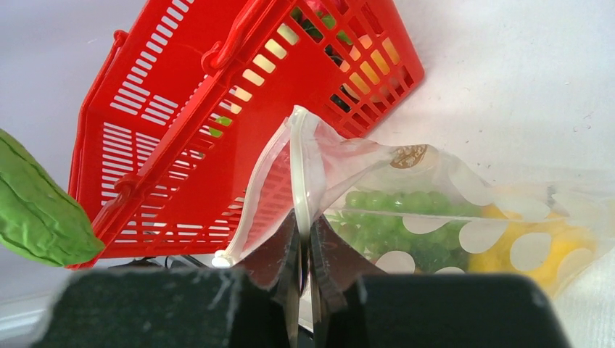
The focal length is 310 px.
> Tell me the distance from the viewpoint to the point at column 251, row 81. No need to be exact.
26 cm
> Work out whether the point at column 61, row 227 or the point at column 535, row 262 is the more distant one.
The point at column 535, row 262
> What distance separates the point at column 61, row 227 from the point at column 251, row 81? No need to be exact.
17 cm
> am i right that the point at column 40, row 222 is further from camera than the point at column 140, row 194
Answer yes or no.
No
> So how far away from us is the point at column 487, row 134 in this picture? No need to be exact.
32 cm
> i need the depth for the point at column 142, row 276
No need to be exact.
3 cm
